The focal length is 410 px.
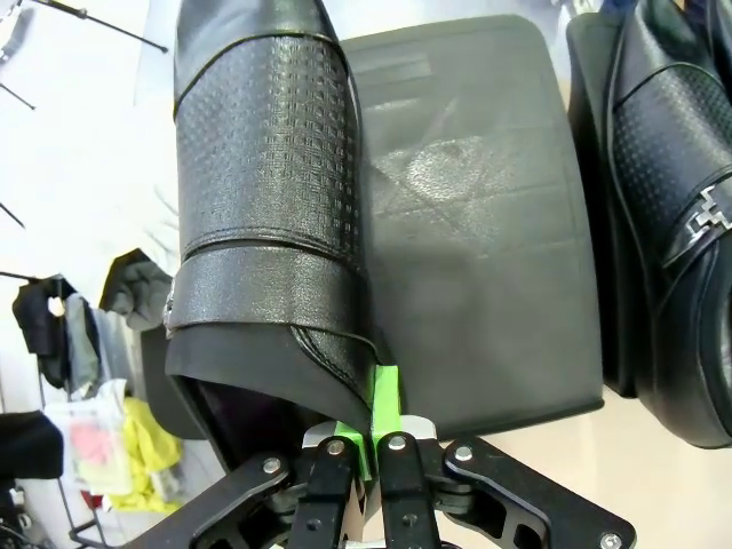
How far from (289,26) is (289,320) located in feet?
0.314

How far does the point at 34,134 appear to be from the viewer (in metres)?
1.600

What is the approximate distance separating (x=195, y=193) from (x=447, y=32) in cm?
17.8

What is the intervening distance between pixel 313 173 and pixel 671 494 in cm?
39.1

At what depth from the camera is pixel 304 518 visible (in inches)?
3.28

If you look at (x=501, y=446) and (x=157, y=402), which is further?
(x=157, y=402)

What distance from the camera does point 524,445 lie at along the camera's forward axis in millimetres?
295

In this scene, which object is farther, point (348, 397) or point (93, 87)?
point (93, 87)

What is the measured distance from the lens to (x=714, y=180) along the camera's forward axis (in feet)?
0.460

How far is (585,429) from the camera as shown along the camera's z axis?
0.946 ft

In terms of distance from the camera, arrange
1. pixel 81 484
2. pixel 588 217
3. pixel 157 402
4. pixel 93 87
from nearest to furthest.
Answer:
pixel 588 217, pixel 157 402, pixel 81 484, pixel 93 87

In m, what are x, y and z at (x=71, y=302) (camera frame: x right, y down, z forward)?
(-1.068, 0.072, 1.213)

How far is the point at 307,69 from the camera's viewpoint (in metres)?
0.120

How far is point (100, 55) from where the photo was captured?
1.571 metres

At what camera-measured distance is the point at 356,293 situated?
4.88 inches

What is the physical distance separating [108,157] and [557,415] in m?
0.706

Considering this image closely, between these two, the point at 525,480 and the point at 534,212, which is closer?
the point at 525,480

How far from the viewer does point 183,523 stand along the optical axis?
3.19 inches

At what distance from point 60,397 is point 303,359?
1635 millimetres

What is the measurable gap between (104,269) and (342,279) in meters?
0.789

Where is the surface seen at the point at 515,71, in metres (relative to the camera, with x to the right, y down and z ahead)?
(0.083, -0.121, 0.208)

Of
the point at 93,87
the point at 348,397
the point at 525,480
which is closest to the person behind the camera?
the point at 525,480

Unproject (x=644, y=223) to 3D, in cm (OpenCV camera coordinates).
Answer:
(14.1, -3.0, 18.1)
